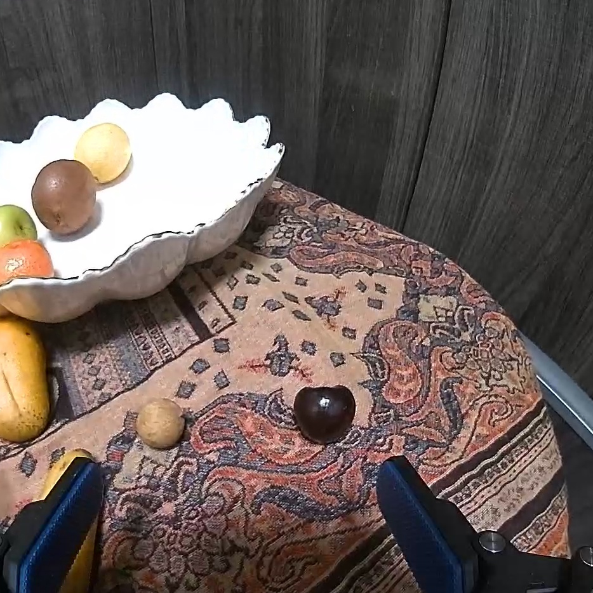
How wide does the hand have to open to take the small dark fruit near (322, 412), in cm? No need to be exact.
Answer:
Close to 3 centimeters.
